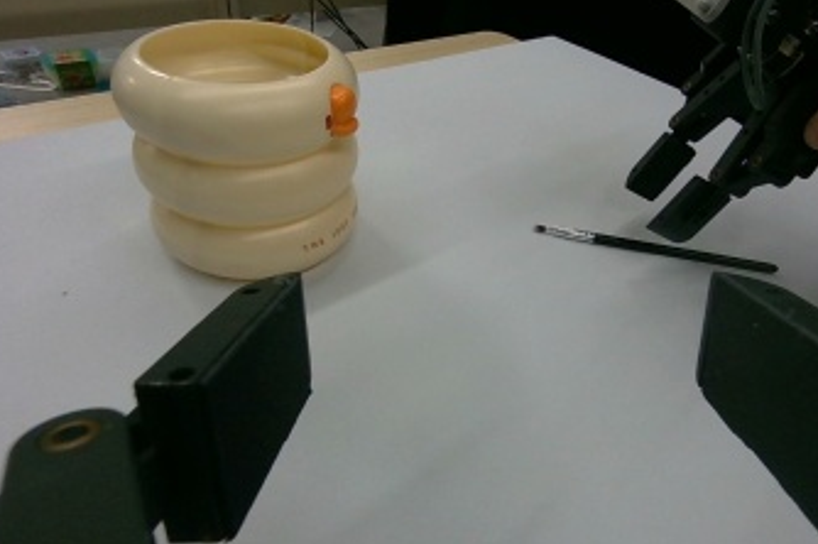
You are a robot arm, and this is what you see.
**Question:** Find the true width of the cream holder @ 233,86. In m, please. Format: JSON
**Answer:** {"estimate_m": 0.095}

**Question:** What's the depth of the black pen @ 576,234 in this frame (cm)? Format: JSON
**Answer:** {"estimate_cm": 32.9}

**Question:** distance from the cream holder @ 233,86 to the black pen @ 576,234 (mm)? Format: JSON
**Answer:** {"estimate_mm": 208}

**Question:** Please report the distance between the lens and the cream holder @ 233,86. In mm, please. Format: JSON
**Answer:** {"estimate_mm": 205}

